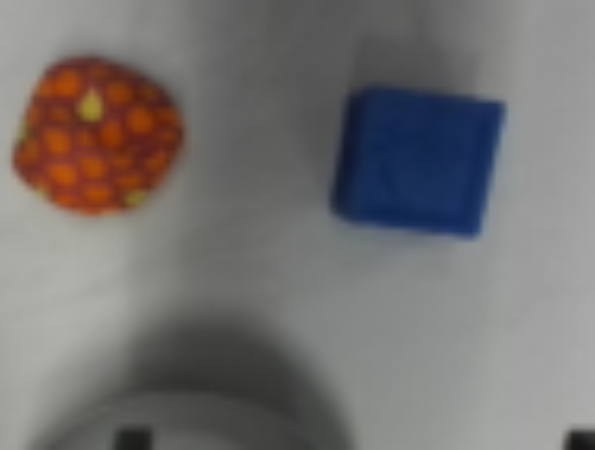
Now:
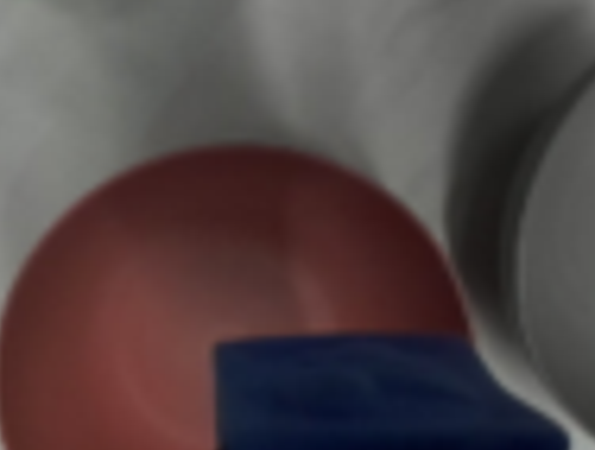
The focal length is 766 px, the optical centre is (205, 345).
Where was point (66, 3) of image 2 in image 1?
out of view
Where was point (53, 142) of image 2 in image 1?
out of view
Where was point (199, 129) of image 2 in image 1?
out of view
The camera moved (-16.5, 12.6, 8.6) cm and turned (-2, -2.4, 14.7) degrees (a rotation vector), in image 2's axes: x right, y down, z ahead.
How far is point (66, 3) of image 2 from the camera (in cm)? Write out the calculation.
Match in image 1: out of view, so can't triangulate
Depth by eye: about 29.4 cm
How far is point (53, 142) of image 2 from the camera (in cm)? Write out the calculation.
Match in image 1: out of view, so can't triangulate
Depth by eye: about 30.7 cm
